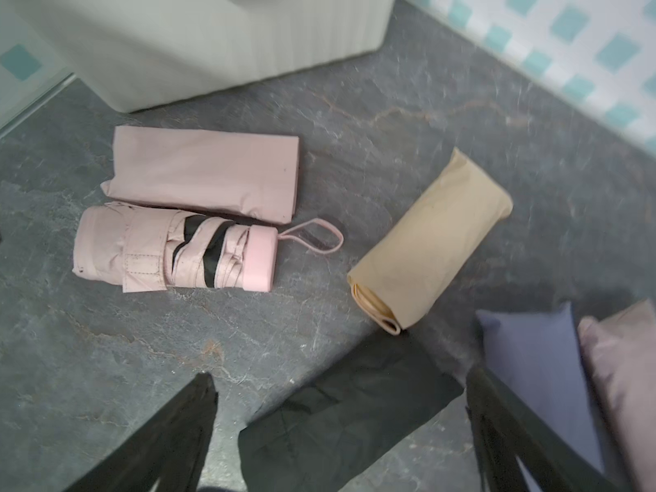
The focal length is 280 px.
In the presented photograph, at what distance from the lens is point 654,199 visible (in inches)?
11.79

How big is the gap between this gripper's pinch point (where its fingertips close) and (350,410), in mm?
138

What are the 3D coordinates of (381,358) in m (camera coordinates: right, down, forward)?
(0.042, 0.082, 0.217)

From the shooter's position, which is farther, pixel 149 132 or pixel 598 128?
pixel 598 128

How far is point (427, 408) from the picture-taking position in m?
0.224

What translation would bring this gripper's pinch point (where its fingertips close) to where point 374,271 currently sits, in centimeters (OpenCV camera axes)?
(3.5, -2.8, 13.5)

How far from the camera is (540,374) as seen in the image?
216 millimetres

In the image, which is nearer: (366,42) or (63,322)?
(63,322)

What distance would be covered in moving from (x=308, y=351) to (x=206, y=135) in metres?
0.212

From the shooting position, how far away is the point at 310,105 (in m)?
0.315

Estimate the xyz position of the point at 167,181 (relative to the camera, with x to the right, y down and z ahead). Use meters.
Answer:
(-0.143, -0.054, 0.249)

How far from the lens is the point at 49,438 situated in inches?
9.02

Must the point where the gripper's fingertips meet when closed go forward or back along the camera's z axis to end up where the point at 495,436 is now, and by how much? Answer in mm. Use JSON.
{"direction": "back", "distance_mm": 21}

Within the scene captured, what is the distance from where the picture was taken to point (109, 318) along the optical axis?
0.830ft

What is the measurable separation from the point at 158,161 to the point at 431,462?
33.9 cm

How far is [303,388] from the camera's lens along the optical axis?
229 mm

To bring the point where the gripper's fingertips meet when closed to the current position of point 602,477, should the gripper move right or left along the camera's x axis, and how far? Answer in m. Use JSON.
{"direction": "right", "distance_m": 0.045}

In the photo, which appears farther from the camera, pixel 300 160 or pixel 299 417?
pixel 300 160

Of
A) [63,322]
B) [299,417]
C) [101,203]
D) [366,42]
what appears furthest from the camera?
[366,42]

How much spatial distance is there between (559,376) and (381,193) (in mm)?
210

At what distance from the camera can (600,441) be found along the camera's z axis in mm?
238

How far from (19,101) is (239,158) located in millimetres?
278

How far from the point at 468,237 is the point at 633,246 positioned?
20.2 cm

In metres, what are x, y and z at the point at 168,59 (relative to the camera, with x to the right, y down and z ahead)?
(-0.152, -0.166, 0.262)

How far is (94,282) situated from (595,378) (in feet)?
1.486

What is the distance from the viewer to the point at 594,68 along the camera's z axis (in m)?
0.328

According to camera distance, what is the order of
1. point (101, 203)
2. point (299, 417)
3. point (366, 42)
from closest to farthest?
point (299, 417) → point (101, 203) → point (366, 42)
